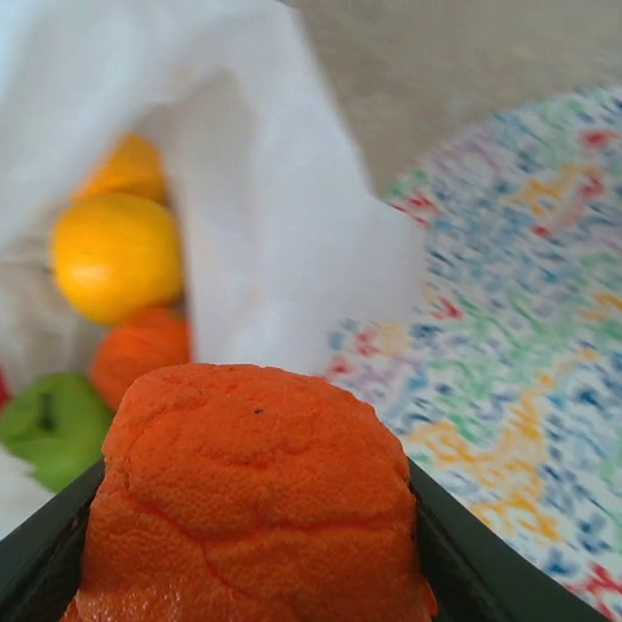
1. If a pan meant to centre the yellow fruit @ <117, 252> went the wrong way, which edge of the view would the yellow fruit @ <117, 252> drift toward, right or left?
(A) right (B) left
B
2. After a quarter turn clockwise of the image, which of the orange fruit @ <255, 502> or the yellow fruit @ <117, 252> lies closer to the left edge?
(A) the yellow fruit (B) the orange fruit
B
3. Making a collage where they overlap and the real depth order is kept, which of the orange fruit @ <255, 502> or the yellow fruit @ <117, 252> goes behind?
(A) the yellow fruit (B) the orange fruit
A
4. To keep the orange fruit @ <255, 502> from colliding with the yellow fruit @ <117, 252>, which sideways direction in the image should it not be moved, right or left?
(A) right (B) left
B
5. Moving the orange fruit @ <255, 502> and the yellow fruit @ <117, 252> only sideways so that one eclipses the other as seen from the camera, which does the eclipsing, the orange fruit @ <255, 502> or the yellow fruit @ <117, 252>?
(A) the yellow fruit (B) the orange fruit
B
